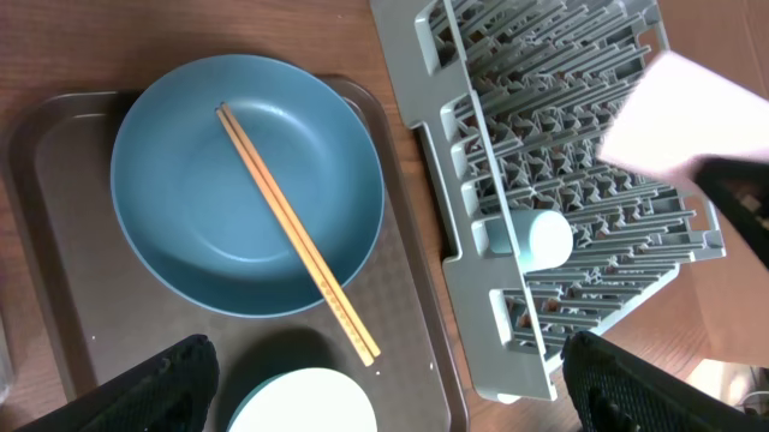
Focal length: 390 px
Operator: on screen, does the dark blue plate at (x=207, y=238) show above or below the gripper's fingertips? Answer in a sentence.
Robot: In the image, the dark blue plate at (x=207, y=238) is above the gripper's fingertips.
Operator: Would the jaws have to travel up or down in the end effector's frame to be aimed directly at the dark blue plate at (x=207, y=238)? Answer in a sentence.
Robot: Move the gripper down.
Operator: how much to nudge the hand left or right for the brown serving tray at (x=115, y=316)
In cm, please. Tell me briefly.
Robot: Something like 19.1 cm to the left.
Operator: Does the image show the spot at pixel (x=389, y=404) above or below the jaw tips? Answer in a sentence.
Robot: In the image, the spot at pixel (x=389, y=404) is below the jaw tips.
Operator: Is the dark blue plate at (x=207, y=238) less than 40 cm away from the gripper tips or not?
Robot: yes
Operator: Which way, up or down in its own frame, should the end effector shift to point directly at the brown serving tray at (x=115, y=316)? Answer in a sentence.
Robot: Shift down.
